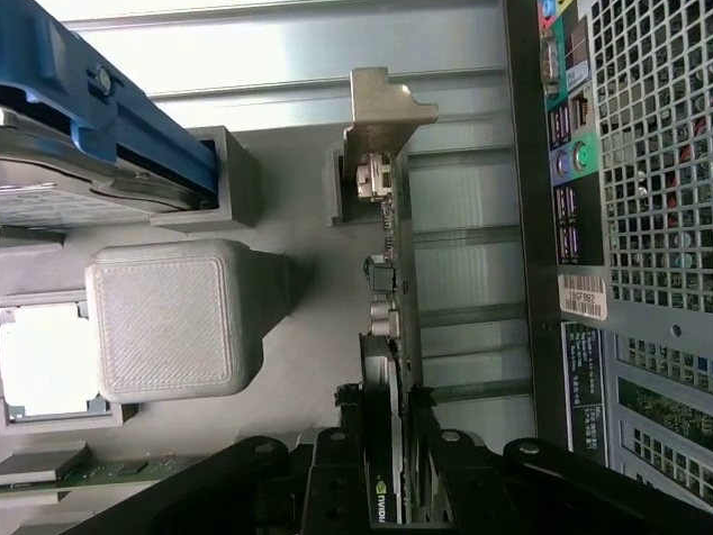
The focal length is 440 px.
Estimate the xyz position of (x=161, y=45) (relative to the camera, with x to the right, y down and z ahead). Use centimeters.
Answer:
(-9.7, -11.1, 22.0)

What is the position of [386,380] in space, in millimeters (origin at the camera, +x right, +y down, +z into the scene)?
(10, 36, 142)

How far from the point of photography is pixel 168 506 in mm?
78

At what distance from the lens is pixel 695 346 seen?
0.13 metres

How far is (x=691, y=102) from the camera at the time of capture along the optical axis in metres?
0.12

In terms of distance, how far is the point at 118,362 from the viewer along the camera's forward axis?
0.08m

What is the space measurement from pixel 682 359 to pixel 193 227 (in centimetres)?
20.0

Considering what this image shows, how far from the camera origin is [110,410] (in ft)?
0.67

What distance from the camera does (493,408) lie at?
0.23 meters

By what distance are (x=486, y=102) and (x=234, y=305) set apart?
0.19m

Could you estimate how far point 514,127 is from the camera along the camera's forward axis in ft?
0.68

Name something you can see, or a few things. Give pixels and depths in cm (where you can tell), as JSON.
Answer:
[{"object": "grey parts tray", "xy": [303, 335], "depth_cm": 21.8}, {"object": "graphics card", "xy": [395, 239]}]

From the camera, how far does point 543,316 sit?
0.691 feet

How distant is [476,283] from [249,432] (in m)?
0.14

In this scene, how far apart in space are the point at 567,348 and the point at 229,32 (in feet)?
0.74

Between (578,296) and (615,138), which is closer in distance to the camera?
(615,138)

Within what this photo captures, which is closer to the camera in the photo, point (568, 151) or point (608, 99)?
point (608, 99)

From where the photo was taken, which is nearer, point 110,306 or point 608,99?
point 110,306
